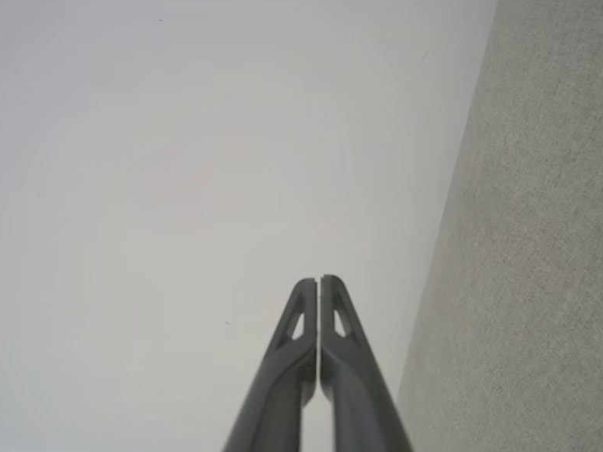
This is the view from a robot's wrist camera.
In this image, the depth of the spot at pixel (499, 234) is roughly 27.0 cm.
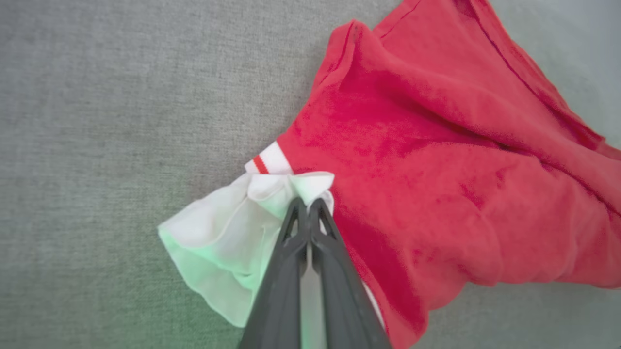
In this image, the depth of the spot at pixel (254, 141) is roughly 12.1 cm.
